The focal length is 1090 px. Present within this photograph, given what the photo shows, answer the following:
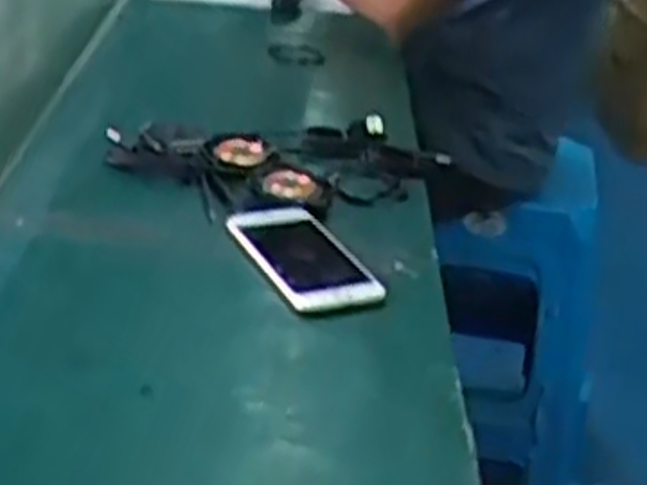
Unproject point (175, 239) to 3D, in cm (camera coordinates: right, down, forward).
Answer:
(-10.8, -0.2, 78.9)

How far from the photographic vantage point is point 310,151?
95.5cm

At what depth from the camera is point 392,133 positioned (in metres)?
0.997

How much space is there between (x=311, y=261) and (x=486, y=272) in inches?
34.19

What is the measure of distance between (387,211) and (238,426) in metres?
0.320

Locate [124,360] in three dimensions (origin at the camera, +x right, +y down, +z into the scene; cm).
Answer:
(-11.5, 6.8, 62.8)

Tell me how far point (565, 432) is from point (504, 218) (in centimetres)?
33.8

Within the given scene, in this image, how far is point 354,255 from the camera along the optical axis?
0.778 m

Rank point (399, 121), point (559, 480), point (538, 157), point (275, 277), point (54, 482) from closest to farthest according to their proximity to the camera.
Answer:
point (54, 482), point (275, 277), point (399, 121), point (538, 157), point (559, 480)

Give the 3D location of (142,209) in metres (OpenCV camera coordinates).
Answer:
(-0.137, -0.025, 0.825)

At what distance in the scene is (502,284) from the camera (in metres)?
1.651

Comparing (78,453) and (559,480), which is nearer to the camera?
(78,453)

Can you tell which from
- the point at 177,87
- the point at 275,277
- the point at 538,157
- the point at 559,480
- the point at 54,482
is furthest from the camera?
the point at 559,480

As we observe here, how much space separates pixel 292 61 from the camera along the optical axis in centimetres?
124.7

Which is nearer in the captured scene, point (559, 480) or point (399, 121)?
point (399, 121)

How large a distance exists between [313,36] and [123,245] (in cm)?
60.1

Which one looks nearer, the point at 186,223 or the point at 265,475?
the point at 265,475

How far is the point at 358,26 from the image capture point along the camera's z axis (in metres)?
1.317

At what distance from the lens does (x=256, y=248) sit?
2.544 ft

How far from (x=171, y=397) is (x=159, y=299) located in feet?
0.348

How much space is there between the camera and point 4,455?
0.551m

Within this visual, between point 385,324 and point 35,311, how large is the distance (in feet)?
0.732

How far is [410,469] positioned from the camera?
0.561m
